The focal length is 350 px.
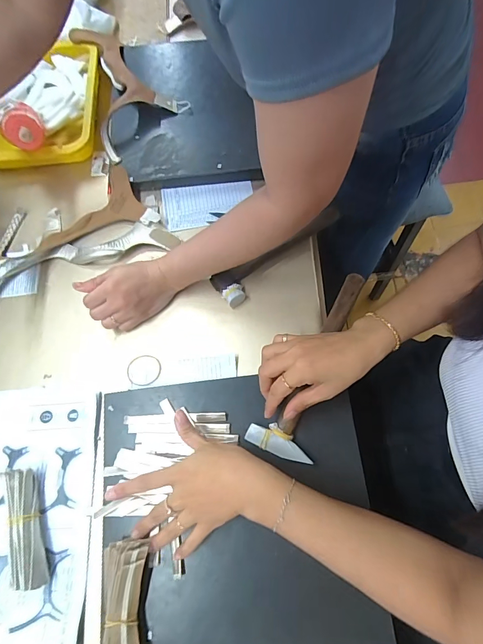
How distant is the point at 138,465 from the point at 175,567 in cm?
11.6

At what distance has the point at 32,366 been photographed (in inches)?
20.19

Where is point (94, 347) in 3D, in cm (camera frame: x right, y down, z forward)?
(-19.7, 3.7, 50.7)

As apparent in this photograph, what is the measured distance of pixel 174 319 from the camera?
1.649 ft

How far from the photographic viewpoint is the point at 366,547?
292mm

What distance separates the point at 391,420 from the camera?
1.523ft

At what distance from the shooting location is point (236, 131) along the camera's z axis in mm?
581

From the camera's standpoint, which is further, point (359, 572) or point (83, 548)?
point (83, 548)

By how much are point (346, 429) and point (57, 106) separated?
686 millimetres

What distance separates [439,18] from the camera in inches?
12.79

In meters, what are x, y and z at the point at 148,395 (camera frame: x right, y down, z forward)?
(-0.114, 0.094, 0.454)

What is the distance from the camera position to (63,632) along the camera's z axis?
394mm

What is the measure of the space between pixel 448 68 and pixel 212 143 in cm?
33.9

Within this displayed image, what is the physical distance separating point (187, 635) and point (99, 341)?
14.21 inches

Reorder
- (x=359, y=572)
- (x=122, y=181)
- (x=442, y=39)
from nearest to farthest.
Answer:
(x=359, y=572) → (x=442, y=39) → (x=122, y=181)

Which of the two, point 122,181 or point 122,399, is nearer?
point 122,399

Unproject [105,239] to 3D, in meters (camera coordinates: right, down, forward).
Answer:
(-0.200, -0.122, 0.566)

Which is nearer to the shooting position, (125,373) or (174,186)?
(125,373)

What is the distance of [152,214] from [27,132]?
184mm

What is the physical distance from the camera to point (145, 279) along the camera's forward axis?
484mm

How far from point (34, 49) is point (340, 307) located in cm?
46.4

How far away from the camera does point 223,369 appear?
477mm

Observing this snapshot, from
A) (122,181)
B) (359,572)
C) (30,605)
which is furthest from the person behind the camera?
(122,181)
